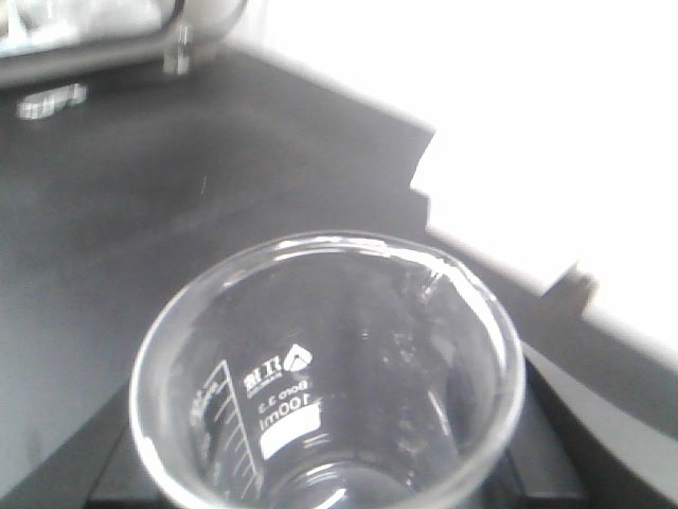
Which has the larger depth value, point [368, 185] or point [128, 425]? Reply in plain English.
Ranking point [368, 185] and point [128, 425] by depth, the farther comes out as point [368, 185].
Estimate the camera's range to point [542, 281]. Reply in plain English.
Point [542, 281] is at a depth of 44.7cm.
Camera distance of point [581, 438]? Reply in plain English.
The image puts point [581, 438] at a depth of 7.8cm.
What depth would a depth sensor at the camera report for point [368, 190]? Reply in plain English.
The estimated depth of point [368, 190] from the camera is 57.1cm.
Can you tell how far point [650, 21] is from the camera? Reply in plain English.
Point [650, 21] appears at a camera distance of 52.8cm.
How much is the distance from point [542, 281] to point [650, 21]? Reply in plain English.
The estimated distance from point [650, 21] to point [542, 281] is 30.2cm.
I'd like the distance from the camera to point [545, 265]. Reply in plain English.
The camera depth at point [545, 265] is 43.9cm.
